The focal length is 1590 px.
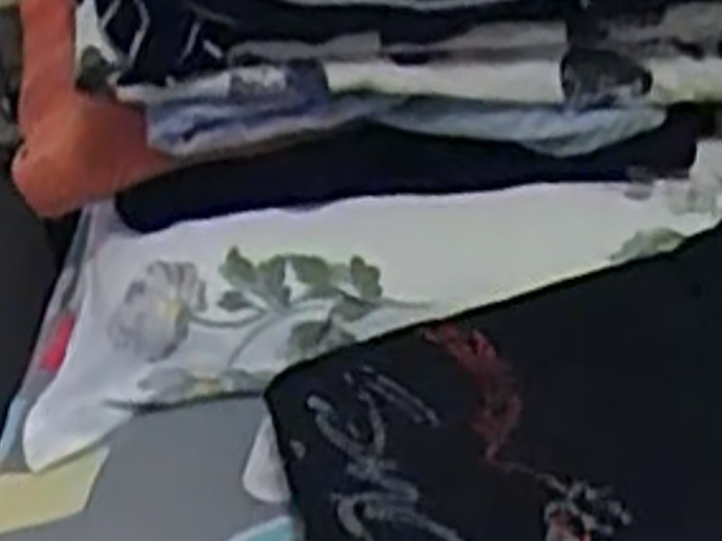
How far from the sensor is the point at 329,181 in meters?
0.93

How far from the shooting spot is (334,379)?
2.736 feet

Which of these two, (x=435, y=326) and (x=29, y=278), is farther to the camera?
(x=29, y=278)

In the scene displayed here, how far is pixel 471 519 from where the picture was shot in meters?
0.72

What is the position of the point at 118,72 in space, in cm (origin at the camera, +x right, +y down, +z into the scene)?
(-13.1, -10.7, 85.6)

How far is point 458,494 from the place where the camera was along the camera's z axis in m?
0.73

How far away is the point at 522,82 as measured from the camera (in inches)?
35.11

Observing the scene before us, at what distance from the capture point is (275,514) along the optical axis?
81.9 cm

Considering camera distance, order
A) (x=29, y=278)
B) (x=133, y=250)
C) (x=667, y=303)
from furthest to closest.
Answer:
(x=29, y=278) → (x=133, y=250) → (x=667, y=303)

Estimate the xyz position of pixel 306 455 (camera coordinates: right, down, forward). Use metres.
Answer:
(-0.027, 0.093, 0.798)

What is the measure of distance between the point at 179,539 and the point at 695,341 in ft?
0.93

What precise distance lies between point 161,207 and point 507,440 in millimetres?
283

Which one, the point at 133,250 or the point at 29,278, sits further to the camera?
the point at 29,278

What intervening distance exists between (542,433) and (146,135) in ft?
0.95

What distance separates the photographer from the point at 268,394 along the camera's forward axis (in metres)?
0.86

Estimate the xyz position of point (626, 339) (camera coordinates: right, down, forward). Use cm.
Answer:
(13.6, 3.5, 82.0)

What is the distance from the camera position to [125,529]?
0.84 meters

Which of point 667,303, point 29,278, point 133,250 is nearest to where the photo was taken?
point 667,303

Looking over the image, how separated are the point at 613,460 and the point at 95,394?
326 mm

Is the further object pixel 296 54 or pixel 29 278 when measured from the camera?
pixel 29 278

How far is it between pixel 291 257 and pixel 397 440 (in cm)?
17.5

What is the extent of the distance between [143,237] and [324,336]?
135mm

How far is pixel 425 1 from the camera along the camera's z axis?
0.86 meters
